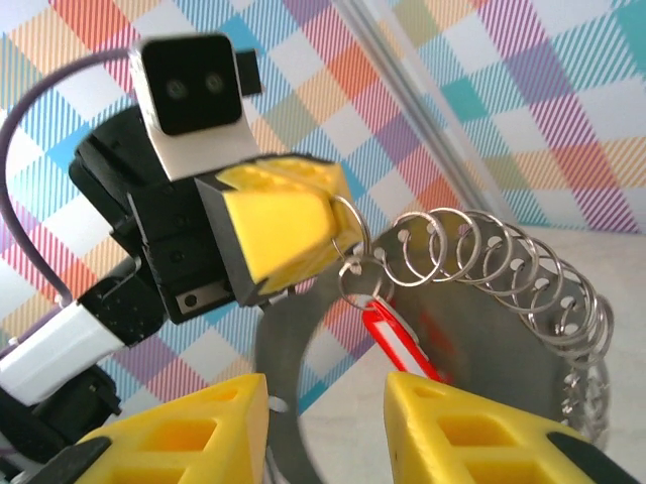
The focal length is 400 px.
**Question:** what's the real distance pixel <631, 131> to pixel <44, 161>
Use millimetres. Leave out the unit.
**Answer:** 926

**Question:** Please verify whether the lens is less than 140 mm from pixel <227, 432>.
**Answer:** Yes

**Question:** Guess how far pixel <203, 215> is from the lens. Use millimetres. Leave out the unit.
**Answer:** 185

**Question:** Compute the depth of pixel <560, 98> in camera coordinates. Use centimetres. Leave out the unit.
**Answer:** 59.8

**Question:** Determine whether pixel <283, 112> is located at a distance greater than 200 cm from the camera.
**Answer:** No

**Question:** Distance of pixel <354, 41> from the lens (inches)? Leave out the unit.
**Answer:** 32.7

